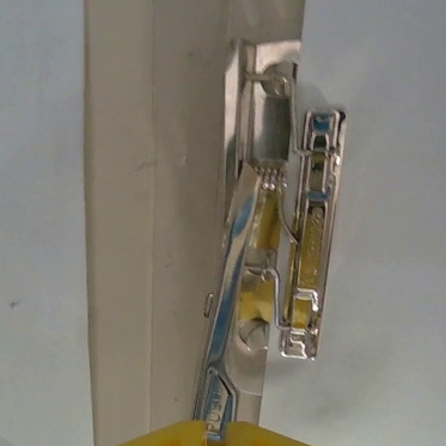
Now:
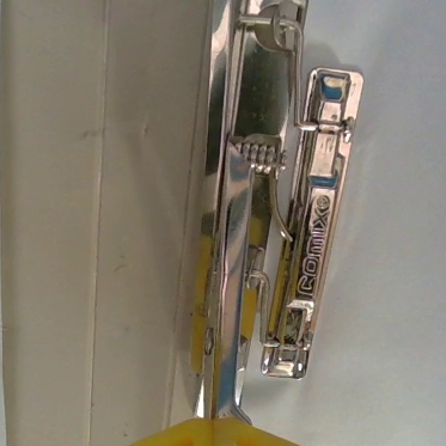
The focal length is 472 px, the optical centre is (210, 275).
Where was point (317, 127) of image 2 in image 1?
[311, 153]
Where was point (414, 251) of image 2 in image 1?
[404, 251]
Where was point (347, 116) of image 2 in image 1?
[335, 143]
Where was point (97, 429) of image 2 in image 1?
[154, 390]
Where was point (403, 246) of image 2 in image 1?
[394, 247]
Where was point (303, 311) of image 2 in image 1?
[309, 301]
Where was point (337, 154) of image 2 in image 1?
[329, 173]
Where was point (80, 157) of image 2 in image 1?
[138, 183]
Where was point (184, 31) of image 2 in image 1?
[210, 89]
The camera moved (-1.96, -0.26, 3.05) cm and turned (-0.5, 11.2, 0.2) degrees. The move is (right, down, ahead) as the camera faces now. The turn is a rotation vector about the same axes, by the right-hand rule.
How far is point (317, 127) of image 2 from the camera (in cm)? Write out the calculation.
In image 1: (311, 153)
Lens distortion: small
Without the rotation = (311, 153) rotated by (0.5, -11.2, -0.2) degrees = (217, 151)
Shift in x = 217 − 317 = -100 px
Pixels from centre = 217 − 210 = 7 px
Depth = (focal length × move right − pixels from centre × move ahead) / shift = (472 × (-1.96) − 7 × 3.05) / (-100) = (-925.12 − 21.35) / (-100) = -946.47 / (-100) = 9.5 cm
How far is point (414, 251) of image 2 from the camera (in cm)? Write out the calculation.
In image 1: (404, 251)
Lens distortion: small
Without the rotation = (404, 251) rotated by (0.5, -11.2, -0.2) degrees = (303, 248)
Shift in x = 303 − 414 = -111 px
Pixels from centre = 303 − 210 = 93 px
Depth = (focal length × move right − pixels from centre × move ahead) / shift = (472 × (-1.96) − 93 × 3.05) / (-111) = (-925.12 − 283.65) / (-111) = -1208.77 / (-111) = 10.9 cm
